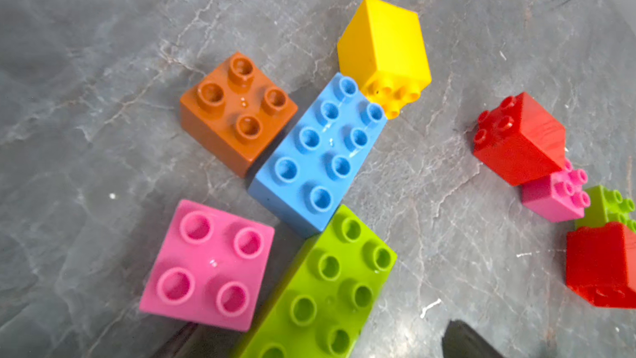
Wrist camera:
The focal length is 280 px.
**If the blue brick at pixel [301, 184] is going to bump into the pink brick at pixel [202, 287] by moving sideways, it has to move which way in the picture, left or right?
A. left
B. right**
A.

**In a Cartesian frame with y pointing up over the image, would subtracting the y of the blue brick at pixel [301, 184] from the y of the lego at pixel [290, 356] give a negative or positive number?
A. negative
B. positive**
A.

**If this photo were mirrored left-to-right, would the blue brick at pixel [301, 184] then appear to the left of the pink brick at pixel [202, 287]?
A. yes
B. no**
A.

